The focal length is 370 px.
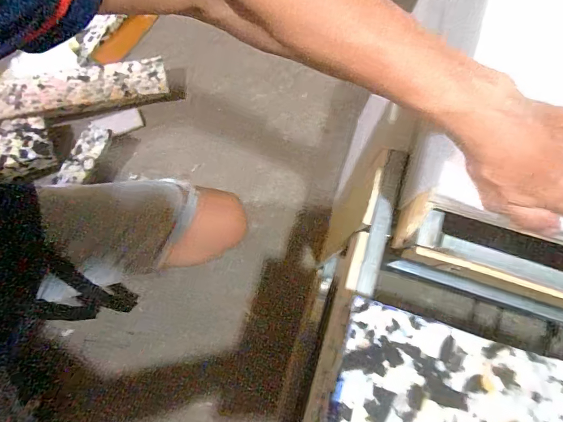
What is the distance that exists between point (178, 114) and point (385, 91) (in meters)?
0.687

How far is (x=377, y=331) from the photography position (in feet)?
0.992

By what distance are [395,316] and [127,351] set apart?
0.562m

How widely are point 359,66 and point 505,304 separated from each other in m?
0.447

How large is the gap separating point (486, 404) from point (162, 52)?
0.931 meters

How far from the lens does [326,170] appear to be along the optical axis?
32.85 inches

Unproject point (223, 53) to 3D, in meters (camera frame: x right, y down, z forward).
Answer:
(-0.140, -0.379, 0.890)

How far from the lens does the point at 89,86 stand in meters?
0.798

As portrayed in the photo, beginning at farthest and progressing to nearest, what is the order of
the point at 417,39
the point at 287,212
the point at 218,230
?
the point at 287,212 > the point at 218,230 > the point at 417,39

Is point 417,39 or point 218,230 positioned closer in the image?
point 417,39

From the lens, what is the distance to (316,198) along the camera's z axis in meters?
0.812

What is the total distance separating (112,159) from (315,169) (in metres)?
0.452

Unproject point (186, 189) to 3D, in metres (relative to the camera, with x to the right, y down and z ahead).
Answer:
(-0.153, -0.035, 0.589)

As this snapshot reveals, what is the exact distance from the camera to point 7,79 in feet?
2.494

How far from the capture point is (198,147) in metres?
0.847

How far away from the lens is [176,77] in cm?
93.5

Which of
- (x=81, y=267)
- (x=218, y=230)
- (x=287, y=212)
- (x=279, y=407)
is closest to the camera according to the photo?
(x=81, y=267)

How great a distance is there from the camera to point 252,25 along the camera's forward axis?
0.249 metres

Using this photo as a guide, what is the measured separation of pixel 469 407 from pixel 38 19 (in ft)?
1.344

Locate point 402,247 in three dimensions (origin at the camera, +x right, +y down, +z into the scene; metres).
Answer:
(0.129, 0.039, 0.404)

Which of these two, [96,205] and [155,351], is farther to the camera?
[155,351]

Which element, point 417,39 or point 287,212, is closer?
point 417,39

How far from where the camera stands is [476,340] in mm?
304
